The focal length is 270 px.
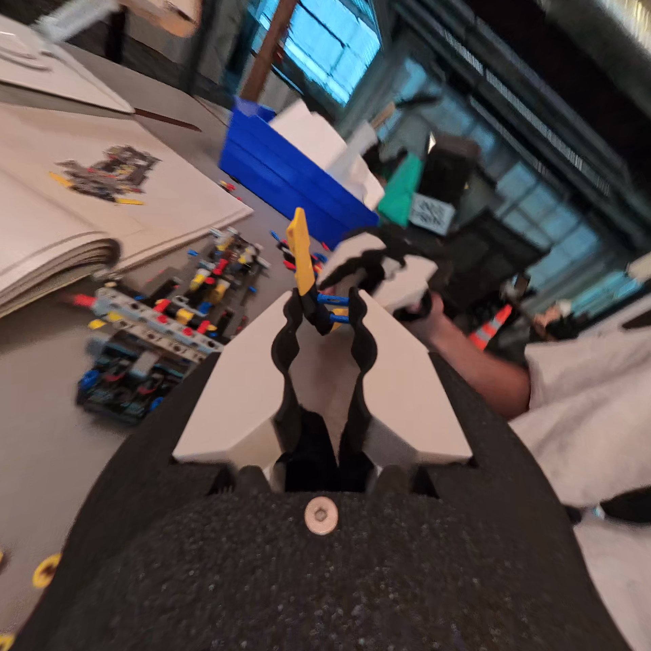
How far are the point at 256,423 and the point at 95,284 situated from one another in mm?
190

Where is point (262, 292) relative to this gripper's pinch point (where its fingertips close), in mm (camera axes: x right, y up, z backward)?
(-69, 22, -147)

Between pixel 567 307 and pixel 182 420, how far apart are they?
4436 mm

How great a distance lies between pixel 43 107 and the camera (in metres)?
0.28

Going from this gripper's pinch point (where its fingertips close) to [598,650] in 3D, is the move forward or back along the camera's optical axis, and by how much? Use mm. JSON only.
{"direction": "back", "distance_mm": 114}

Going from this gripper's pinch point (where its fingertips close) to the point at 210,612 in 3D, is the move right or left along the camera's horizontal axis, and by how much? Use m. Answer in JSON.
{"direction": "left", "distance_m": 0.017}

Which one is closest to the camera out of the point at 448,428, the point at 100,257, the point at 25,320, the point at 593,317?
the point at 448,428

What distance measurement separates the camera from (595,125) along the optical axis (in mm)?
3704

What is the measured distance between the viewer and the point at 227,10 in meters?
4.09

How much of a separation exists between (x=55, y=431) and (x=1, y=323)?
6.7cm

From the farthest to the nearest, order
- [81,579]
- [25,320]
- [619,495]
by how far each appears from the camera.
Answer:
[619,495], [25,320], [81,579]

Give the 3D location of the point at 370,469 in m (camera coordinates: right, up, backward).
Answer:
(0.034, -0.107, -0.204)

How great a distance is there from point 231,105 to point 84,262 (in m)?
5.43

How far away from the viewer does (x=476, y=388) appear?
37.0 cm

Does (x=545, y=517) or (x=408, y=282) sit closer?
(x=545, y=517)

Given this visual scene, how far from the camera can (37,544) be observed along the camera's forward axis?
0.10m

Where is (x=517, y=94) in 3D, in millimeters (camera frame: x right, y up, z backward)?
(2911, 3491, -4132)

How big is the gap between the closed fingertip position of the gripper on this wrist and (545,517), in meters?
0.12

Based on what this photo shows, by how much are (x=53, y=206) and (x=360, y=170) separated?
458mm

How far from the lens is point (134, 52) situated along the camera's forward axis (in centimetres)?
303.2

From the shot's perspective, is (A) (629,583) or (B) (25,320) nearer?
(B) (25,320)

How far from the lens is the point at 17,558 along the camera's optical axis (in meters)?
0.10

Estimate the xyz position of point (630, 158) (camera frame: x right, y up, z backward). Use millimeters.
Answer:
(4122, 2252, -3691)

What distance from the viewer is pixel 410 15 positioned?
179.87 inches

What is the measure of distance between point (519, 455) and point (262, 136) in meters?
0.50

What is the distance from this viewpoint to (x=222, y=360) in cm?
9.1

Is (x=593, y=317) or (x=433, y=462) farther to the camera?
(x=593, y=317)
